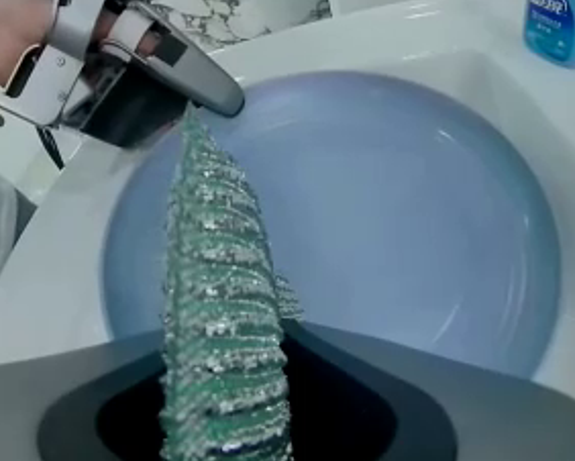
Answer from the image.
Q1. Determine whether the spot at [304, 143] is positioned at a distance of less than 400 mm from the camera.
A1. yes

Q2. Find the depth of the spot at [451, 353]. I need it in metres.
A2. around 0.133 m

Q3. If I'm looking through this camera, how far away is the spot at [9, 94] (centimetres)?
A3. around 13.0 cm

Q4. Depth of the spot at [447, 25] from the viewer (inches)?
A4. around 8.0 in

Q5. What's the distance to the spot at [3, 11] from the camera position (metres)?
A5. around 0.113 m

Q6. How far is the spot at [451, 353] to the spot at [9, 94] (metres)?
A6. around 0.276 m

